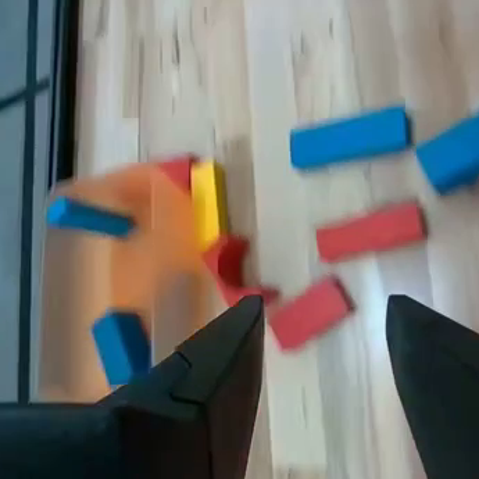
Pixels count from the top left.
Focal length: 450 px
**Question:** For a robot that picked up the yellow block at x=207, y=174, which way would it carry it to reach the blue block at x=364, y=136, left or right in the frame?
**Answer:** right

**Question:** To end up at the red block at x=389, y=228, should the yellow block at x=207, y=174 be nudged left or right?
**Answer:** right

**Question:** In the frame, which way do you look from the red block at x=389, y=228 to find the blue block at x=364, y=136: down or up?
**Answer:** up

